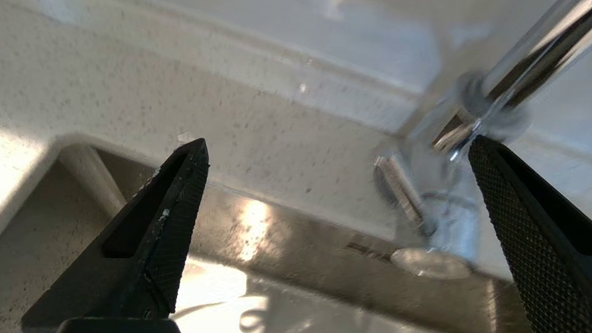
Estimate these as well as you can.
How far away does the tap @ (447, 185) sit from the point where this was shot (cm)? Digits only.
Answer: 21.9
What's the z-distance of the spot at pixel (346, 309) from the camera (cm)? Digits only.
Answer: 46.9
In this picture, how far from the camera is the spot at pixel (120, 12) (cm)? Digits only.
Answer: 29.0
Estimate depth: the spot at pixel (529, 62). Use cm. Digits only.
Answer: 16.8
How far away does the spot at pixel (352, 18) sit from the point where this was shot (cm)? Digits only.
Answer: 24.4
